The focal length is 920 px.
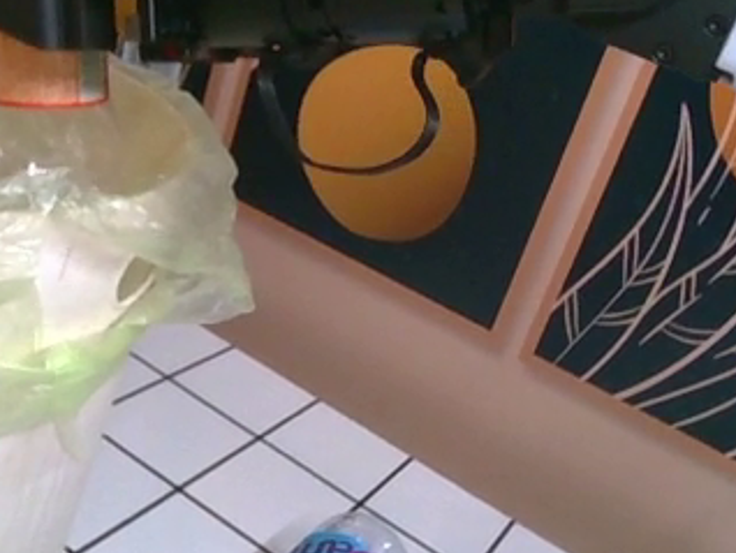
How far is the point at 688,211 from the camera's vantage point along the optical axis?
0.710 metres

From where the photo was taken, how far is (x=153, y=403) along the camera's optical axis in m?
0.751

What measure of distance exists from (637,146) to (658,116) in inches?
1.12

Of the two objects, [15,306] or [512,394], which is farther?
[512,394]

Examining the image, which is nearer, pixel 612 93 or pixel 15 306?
pixel 15 306

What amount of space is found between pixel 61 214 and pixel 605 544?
24.88 inches

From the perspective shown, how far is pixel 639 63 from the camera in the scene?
0.700m

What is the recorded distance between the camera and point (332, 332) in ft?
2.908

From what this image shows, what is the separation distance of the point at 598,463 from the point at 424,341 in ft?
0.610

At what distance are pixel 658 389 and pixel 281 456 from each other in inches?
12.30

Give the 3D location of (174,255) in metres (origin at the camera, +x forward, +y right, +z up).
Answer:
(0.377, -0.079, 0.009)

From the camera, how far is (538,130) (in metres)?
0.752

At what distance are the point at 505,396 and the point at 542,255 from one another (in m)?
0.134

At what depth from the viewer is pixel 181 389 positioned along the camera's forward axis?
779 mm

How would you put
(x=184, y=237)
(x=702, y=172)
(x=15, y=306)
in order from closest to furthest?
(x=15, y=306)
(x=184, y=237)
(x=702, y=172)

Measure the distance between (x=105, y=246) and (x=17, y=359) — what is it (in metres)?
0.052

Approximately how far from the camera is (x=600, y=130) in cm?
72.8

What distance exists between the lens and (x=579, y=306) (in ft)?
2.525

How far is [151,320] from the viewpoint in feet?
1.262

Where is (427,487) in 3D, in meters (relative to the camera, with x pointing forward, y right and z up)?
(0.766, 0.049, -0.174)

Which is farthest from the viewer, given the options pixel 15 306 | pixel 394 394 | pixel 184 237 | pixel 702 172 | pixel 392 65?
pixel 394 394

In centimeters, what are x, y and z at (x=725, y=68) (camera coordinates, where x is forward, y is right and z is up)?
(28.0, 11.2, 6.5)
